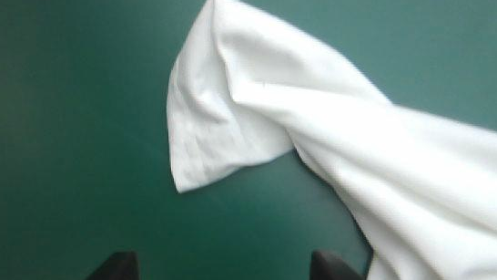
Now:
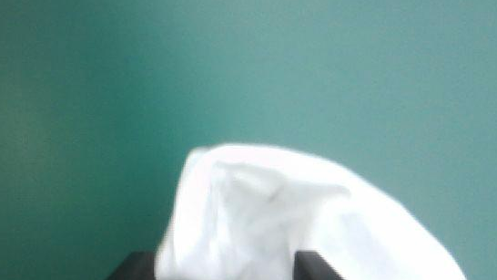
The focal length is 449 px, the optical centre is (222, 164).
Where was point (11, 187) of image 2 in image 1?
[33, 65]
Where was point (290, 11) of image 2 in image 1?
out of view
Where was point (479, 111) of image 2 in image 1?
out of view
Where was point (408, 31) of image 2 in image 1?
out of view
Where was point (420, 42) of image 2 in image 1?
out of view
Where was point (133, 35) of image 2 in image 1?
out of view
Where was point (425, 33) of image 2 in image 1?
out of view
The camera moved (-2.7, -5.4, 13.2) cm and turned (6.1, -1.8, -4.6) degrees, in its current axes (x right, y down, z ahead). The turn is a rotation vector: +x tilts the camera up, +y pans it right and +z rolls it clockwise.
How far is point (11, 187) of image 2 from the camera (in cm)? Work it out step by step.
Same point in image 1: (33, 65)
Lens distortion: small
Corrected for the turn = (33, 65) rotated by (-6.1, 1.8, 4.6) degrees = (59, 101)
Parallax in y = 101 - 187 = -86 px
Pixels from centre = 101 - 164 = -63 px
Depth = (focal length * move down - pixels from centre * move ahead) / parallax = (449 * (-5.4) - (-63) * 13.2) / (-86) = (-2424.6 - (-831.6)) / (-86) = -1593 / (-86) = 18.5 cm
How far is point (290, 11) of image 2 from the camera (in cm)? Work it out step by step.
Same point in image 1: out of view, so can't triangulate
Depth: about 19.5 cm
